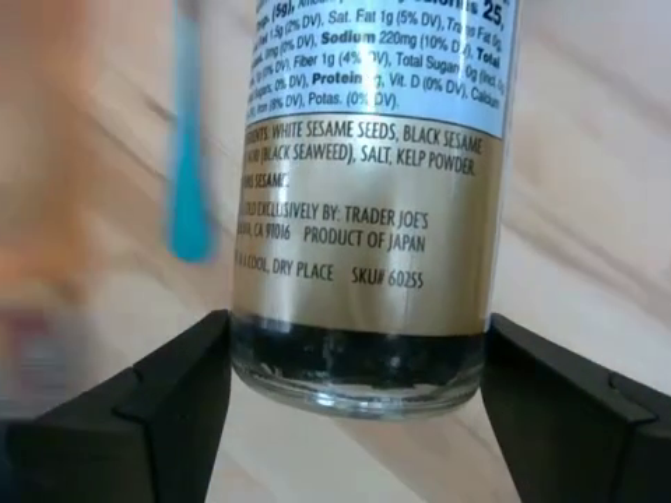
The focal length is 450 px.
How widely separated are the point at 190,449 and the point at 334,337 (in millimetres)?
31

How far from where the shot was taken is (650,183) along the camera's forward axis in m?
0.188

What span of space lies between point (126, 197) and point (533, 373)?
0.639 ft

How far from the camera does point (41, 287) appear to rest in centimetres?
21.6

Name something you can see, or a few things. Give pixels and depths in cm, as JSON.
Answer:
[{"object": "sesame seasoning jar", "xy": [357, 252], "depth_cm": 8.2}]

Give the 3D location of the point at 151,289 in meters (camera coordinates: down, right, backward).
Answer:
(0.018, -0.087, -0.211)

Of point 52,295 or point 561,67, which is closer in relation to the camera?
point 561,67

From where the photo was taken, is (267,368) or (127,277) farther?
(127,277)

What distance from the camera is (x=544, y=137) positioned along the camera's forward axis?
193mm

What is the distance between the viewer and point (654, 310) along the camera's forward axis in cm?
18.7

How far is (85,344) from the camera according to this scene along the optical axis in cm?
21.3

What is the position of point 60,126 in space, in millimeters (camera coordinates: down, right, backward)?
(-62, -136, -216)

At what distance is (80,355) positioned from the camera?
213 mm

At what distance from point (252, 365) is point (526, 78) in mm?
172

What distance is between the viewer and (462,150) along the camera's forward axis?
84 mm

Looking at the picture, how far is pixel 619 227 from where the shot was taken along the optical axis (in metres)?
0.189

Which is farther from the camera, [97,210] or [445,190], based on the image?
[97,210]

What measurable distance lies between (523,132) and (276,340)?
6.13 inches
